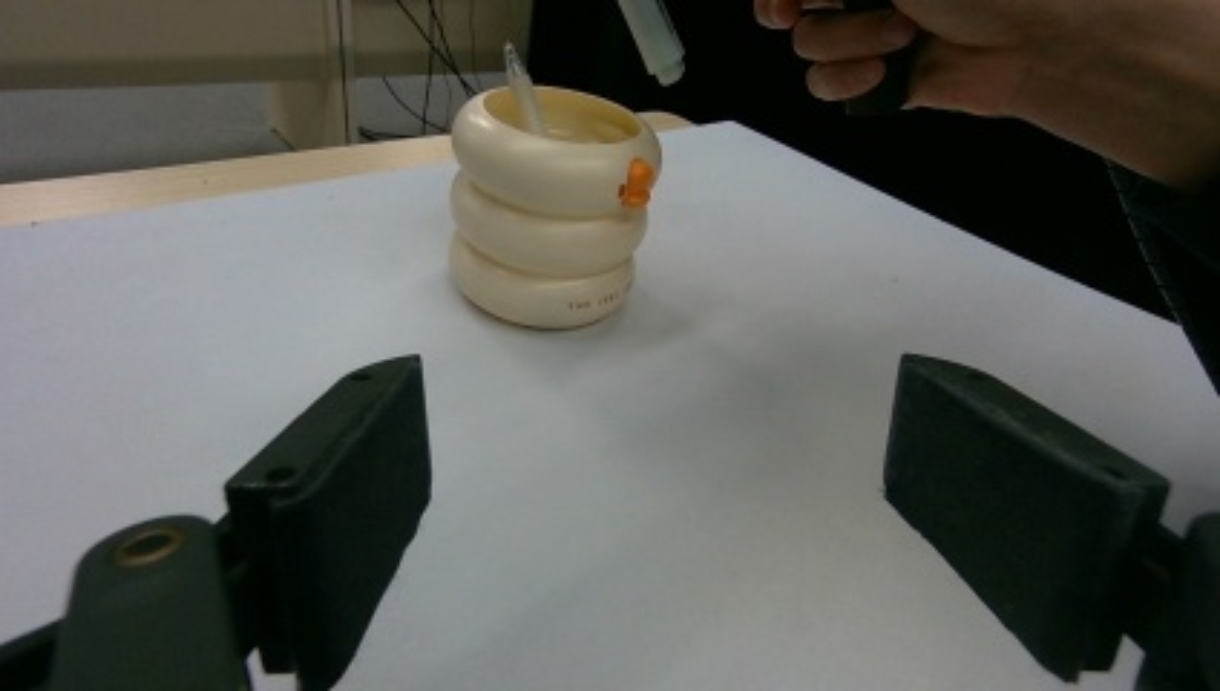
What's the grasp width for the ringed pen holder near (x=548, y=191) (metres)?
0.095 m

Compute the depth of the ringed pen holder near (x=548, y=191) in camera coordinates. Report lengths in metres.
0.274 m

